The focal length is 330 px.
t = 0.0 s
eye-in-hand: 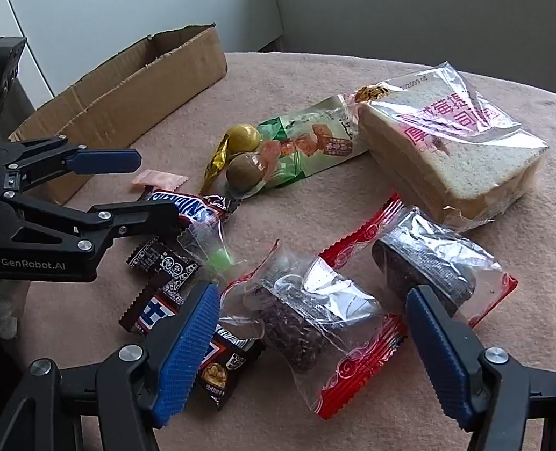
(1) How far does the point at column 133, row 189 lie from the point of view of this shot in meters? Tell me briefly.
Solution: It's 0.255 m away.
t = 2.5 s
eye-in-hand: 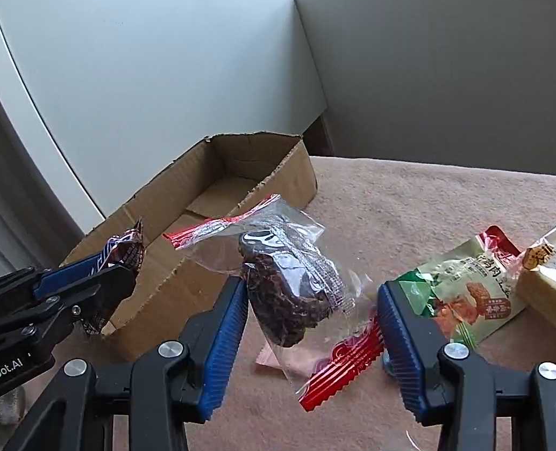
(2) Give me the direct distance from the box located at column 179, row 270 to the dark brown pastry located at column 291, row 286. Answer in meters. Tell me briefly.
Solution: roughly 0.139 m
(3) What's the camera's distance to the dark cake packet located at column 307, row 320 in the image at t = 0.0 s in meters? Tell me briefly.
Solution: Somewhere near 0.124 m.
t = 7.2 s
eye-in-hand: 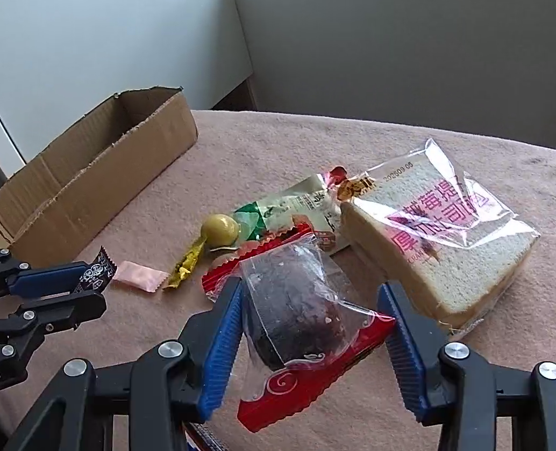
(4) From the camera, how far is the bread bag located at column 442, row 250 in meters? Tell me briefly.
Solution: I'd estimate 0.161 m.
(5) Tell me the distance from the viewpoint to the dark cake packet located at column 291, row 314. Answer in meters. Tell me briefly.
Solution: Its depth is about 0.098 m.
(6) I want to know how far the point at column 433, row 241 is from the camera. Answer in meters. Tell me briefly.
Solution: 0.165 m from the camera.
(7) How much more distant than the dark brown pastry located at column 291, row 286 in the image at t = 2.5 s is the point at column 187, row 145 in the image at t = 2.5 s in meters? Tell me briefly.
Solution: About 0.403 m further away.
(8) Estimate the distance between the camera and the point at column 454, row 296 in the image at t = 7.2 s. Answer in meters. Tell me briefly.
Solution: The depth is 0.143 m.
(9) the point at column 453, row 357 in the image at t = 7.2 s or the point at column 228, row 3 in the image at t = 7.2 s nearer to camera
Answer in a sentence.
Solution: The closer one is the point at column 453, row 357 in the image at t = 7.2 s.
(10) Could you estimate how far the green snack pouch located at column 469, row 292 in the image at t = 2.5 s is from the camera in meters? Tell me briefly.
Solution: Somewhere near 0.190 m.
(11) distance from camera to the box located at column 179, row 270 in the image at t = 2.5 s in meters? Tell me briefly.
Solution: Around 0.226 m.
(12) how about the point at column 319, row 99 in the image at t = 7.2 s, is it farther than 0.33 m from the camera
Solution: yes
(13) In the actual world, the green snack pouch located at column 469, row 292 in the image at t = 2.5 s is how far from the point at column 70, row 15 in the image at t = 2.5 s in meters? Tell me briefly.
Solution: My estimate is 0.522 m.
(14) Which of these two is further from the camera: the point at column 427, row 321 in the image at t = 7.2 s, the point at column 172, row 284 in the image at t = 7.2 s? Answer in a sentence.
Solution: My answer is the point at column 172, row 284 in the image at t = 7.2 s.
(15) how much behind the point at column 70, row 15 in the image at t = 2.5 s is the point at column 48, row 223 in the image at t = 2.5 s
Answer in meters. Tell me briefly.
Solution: 0.144 m.
